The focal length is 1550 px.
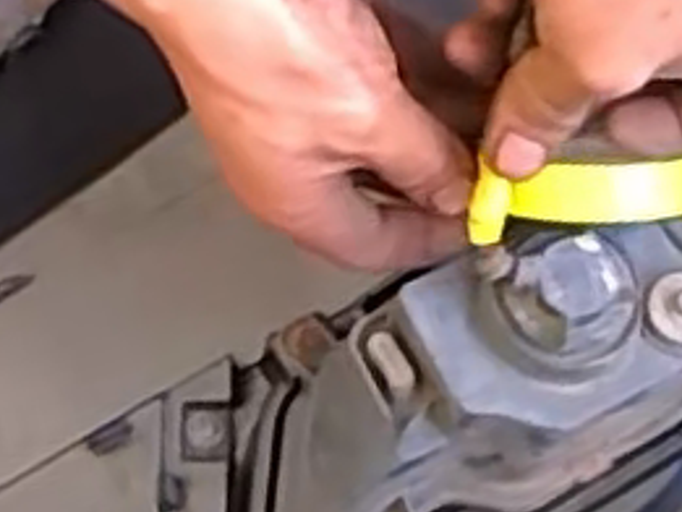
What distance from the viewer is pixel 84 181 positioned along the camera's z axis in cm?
68.0

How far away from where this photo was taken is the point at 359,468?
51.3 centimetres

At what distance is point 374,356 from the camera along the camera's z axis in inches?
19.73

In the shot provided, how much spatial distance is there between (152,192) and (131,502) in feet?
0.461

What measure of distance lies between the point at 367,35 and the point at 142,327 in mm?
269

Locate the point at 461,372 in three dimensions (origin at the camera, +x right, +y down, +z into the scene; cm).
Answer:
(3.7, 3.6, 48.1)

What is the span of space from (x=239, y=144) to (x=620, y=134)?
11.2cm

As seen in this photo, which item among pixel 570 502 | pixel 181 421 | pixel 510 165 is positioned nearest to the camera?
pixel 510 165

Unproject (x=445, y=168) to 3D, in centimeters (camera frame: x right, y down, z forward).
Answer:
(3.2, -2.6, 46.8)

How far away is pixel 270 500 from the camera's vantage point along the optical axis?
584mm

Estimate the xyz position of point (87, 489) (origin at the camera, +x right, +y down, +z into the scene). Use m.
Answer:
(-0.099, 0.092, 0.610)

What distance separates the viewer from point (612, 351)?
481 millimetres

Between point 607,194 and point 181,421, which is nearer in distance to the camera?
point 607,194

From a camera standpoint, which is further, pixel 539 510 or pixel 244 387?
pixel 244 387

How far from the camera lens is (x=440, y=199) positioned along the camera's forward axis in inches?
18.89

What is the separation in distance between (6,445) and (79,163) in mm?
124

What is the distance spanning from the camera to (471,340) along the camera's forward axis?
0.486 metres

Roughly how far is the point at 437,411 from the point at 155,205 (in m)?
0.216

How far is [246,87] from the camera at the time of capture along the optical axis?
0.419 metres

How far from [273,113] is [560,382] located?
129mm

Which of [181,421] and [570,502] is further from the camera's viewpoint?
[181,421]

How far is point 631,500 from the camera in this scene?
55.1 centimetres

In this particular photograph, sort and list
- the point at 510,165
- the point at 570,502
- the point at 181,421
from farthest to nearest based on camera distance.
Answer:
the point at 181,421 > the point at 570,502 > the point at 510,165
